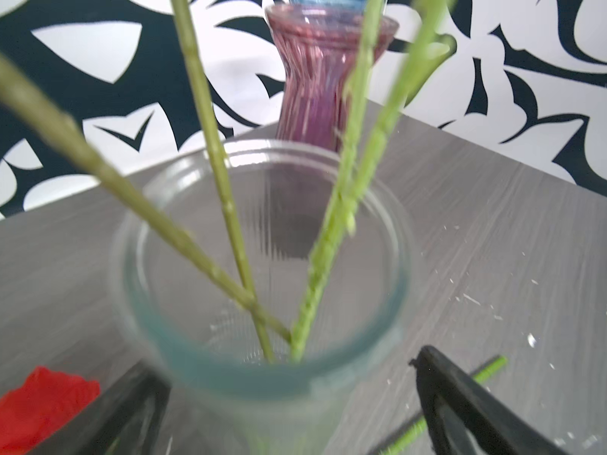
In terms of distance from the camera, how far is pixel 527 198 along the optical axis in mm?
434

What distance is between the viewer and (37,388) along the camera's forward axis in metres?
0.152

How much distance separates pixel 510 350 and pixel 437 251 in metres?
0.116

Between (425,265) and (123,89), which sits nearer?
(425,265)

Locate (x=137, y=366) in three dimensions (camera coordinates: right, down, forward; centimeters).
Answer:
(-5.2, 4.0, 7.8)

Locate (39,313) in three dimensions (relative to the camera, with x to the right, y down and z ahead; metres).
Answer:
(-0.247, 0.075, 0.229)

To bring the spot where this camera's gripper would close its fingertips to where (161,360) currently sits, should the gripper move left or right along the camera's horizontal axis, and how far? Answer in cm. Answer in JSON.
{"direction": "left", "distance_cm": 1.9}

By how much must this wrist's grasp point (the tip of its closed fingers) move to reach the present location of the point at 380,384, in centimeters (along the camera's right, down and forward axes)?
(7.1, 7.7, 13.0)

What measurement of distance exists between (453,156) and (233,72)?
44.5 centimetres

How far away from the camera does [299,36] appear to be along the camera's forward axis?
16.3 centimetres

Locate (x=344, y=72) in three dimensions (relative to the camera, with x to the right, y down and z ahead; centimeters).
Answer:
(2.8, -10.1, 17.6)

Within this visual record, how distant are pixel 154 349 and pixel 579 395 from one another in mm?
348

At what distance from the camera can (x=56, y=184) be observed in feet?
1.134

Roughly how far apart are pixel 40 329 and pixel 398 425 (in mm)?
315

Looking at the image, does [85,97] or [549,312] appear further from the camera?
[85,97]

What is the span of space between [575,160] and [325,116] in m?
0.596

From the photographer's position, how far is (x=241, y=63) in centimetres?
45.9

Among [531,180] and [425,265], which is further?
[531,180]

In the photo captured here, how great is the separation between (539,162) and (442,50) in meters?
0.303

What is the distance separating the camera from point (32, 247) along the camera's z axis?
273 millimetres

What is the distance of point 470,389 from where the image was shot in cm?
7.5

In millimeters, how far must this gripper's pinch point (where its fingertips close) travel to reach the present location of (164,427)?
163

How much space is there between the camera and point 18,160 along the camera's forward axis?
1.002 ft

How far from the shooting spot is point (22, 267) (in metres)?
0.255

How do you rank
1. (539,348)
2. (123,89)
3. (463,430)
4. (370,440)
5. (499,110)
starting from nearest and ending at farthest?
1. (463,430)
2. (370,440)
3. (539,348)
4. (123,89)
5. (499,110)

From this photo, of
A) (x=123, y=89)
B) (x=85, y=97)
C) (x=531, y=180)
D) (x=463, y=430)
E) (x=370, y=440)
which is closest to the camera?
(x=463, y=430)

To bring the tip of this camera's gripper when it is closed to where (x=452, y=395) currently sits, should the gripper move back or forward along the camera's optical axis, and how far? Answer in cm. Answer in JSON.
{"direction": "back", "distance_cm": 1.8}
